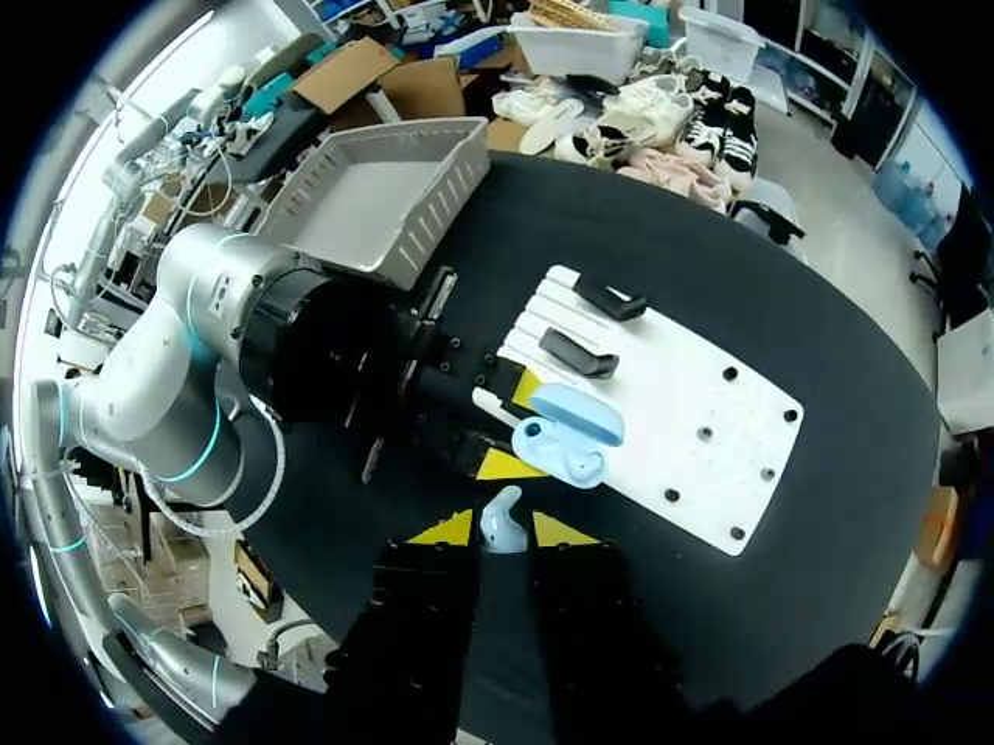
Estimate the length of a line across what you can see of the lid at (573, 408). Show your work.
Physical span: about 4.5 cm
Opposite edges: (535, 391), (624, 432)
Apparent span = sqrt((624 - 535)^2 + (432 - 391)^2) = 98 px
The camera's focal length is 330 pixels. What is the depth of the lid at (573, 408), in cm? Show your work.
Depth = focal length * physical span / apparent span = 330 * 4.5 / 98 = 15.2 cm
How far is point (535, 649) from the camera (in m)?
0.251
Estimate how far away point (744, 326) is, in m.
0.259
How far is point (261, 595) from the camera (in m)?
1.027
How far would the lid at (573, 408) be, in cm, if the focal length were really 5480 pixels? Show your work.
Depth = focal length * physical span / apparent span = 5480 * 4.5 / 98 = 251.6 cm
